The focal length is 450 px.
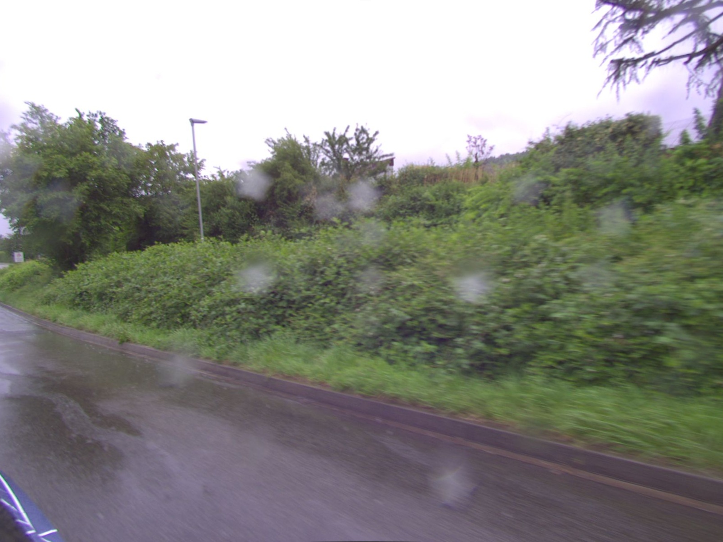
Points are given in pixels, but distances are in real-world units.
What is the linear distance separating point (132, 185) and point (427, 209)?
719 inches

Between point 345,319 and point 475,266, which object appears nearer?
point 475,266

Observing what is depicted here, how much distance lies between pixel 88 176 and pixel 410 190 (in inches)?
617

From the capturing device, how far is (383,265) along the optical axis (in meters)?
7.67

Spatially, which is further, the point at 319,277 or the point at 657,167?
the point at 657,167

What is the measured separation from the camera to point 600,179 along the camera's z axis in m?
11.4

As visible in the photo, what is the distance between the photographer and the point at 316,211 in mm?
18246

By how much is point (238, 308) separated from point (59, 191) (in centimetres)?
1856

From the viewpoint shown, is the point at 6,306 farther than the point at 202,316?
Yes

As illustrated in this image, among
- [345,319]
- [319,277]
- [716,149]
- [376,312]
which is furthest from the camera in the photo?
[716,149]

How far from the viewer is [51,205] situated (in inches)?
833

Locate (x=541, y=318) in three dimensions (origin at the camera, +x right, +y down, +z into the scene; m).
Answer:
(1.97, 0.50, 4.91)

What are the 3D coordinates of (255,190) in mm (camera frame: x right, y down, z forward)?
(-4540, -3345, 19326)

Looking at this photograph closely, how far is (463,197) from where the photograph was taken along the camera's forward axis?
1468 centimetres

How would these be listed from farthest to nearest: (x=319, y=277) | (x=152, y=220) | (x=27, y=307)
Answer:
(x=152, y=220)
(x=27, y=307)
(x=319, y=277)

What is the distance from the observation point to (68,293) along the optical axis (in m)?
16.5

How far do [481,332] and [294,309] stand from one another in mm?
3585

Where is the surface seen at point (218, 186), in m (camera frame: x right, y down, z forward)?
(-6.89, -3.97, 21.82)

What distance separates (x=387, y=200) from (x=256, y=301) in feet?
35.0

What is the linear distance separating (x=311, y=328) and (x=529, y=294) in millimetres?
3480

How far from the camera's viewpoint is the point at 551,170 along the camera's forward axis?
12.3 m

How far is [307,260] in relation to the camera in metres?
8.73

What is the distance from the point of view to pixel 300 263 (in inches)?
348
